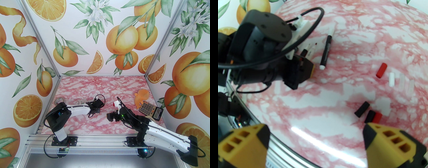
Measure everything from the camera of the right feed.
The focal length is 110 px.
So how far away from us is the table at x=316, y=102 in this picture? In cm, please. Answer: Its depth is about 27.0 centimetres.
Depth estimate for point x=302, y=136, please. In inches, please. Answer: The depth is 9.8 inches.
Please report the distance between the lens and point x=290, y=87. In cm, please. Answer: About 22.8 centimetres from the camera.
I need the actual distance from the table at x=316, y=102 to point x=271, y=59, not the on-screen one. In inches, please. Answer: Around 7.0 inches, point to point.
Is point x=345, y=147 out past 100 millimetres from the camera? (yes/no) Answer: yes
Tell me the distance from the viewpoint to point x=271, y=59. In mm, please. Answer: Approximately 120 millimetres.
